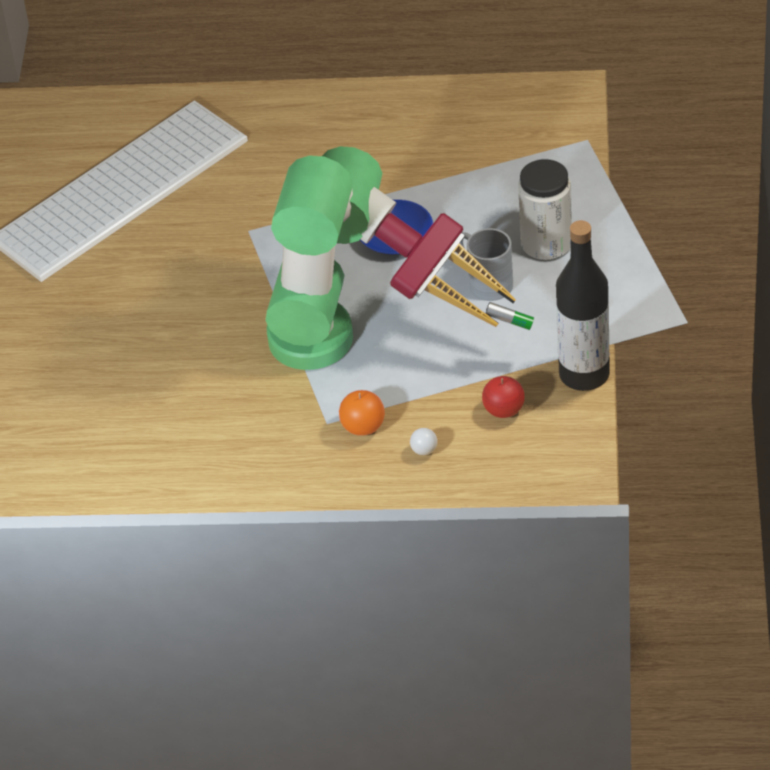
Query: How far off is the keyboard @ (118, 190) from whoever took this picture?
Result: Approximately 4.52 meters
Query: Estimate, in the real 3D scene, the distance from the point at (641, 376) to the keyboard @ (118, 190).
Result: Approximately 1.25 meters
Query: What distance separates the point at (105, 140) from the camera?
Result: Approximately 4.63 meters
